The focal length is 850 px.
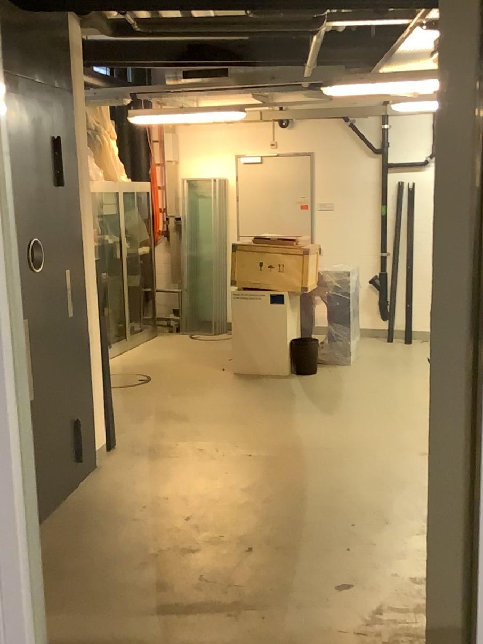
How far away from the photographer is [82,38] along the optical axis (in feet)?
9.11

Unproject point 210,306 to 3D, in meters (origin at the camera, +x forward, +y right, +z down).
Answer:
(1.52, -0.05, -0.03)

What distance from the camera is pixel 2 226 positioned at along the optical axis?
0.71 m

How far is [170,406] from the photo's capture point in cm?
177

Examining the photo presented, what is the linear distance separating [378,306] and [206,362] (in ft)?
4.50

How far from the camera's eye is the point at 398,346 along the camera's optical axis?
2979 millimetres

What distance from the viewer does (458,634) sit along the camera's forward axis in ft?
4.84

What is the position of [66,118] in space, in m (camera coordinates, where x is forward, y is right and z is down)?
(2.75, -0.55, -0.64)

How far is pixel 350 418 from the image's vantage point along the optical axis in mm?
2902

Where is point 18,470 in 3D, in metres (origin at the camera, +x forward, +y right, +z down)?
(0.75, -0.19, 0.13)

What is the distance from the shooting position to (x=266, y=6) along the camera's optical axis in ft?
8.94

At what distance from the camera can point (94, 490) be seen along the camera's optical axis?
2.86 m

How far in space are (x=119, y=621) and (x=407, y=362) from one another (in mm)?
1685

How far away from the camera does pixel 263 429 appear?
1.76m
